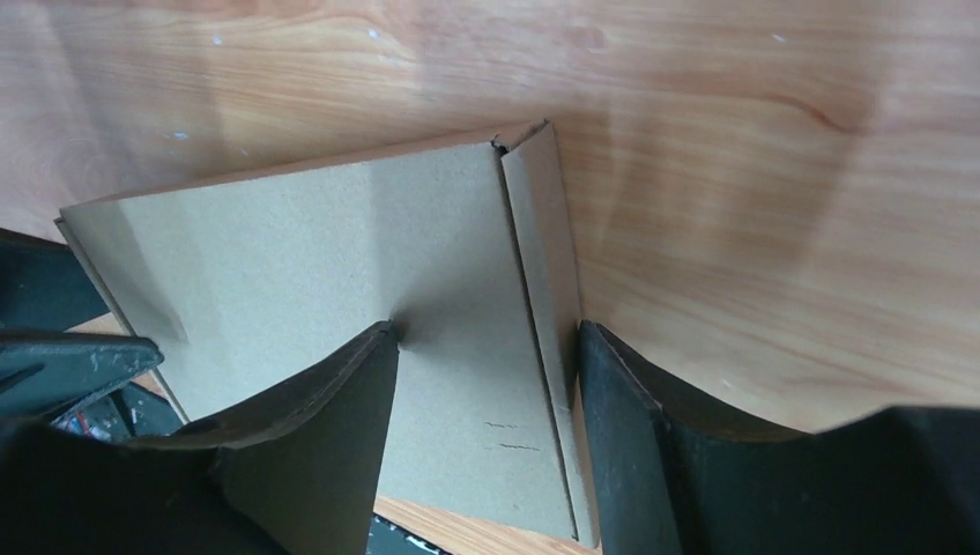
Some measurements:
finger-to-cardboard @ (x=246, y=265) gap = 7.7 centimeters
